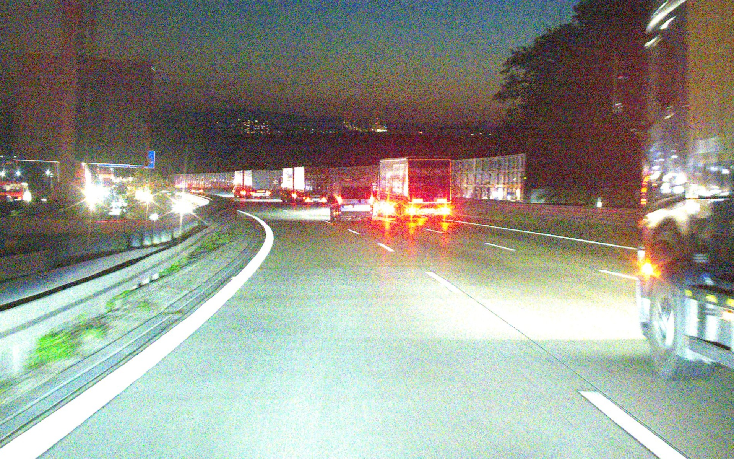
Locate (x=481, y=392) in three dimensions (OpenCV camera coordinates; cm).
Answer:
(95, 135, 1065)

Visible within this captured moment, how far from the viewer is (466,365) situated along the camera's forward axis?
40.9ft

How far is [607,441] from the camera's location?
8597 mm

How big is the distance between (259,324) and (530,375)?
5507 mm

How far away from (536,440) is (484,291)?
13951mm

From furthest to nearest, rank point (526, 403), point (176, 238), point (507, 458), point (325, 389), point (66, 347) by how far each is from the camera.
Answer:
point (176, 238), point (66, 347), point (325, 389), point (526, 403), point (507, 458)

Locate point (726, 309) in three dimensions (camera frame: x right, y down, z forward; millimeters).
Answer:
(2615, 605, 9463)

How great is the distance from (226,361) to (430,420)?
12.7 feet

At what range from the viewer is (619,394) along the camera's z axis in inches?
416

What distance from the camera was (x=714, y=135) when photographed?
387 inches

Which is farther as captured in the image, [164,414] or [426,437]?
[164,414]

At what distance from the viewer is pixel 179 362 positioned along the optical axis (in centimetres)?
1266

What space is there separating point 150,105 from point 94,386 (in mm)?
12055

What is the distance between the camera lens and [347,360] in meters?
12.8

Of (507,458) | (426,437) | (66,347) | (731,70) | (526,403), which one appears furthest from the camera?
(66,347)

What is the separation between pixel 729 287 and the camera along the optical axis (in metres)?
9.46

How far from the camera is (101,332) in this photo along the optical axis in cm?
1459

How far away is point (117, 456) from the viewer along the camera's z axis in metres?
7.98

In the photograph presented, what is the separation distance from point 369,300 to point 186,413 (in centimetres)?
1088

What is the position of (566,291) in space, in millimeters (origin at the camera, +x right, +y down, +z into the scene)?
(3454, 1130, 22370)

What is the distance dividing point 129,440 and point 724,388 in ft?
14.4

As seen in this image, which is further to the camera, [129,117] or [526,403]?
[129,117]

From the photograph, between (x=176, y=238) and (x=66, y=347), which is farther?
(x=176, y=238)
